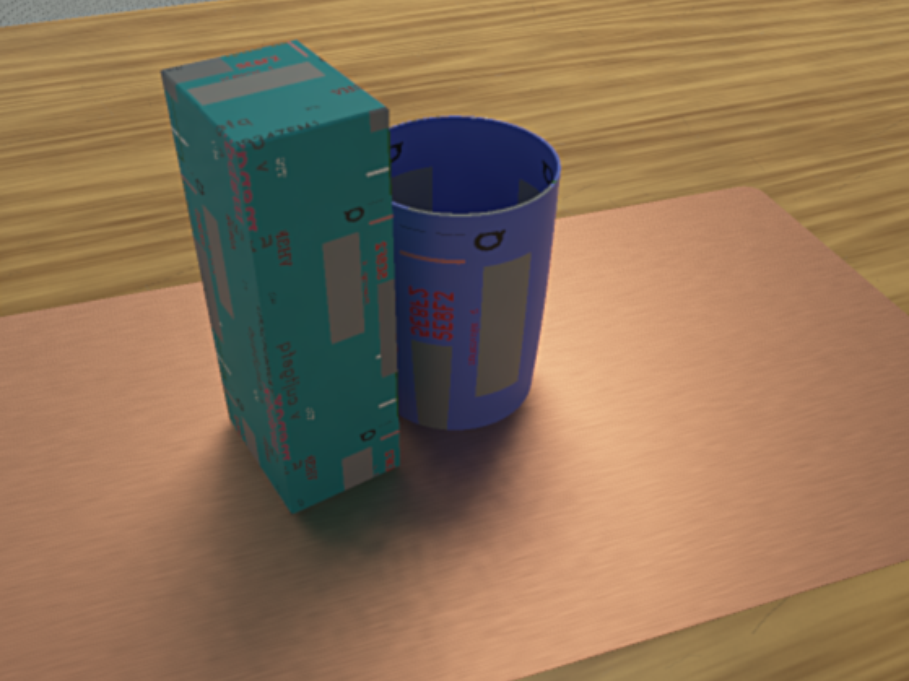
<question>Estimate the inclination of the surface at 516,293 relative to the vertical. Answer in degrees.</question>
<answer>1</answer>
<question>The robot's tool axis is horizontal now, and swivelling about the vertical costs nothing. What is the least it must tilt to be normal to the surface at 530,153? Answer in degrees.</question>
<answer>0</answer>
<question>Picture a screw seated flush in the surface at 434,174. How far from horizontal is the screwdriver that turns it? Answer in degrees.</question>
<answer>0</answer>
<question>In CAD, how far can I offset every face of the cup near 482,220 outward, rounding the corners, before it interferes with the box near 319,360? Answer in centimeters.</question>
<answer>1.1</answer>
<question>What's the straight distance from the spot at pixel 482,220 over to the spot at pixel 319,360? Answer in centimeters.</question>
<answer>8.1</answer>
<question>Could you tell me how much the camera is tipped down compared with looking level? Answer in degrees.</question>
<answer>39</answer>
